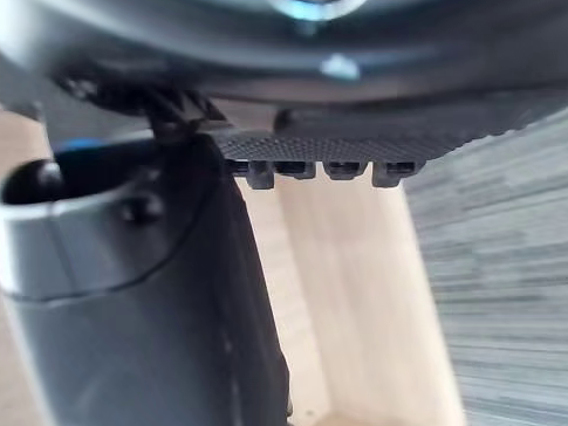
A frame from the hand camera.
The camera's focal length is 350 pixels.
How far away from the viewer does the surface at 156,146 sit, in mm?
48 mm

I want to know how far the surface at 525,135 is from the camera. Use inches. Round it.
24 in

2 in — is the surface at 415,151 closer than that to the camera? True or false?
false

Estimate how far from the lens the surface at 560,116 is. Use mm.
559 mm

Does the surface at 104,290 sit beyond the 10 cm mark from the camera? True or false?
false

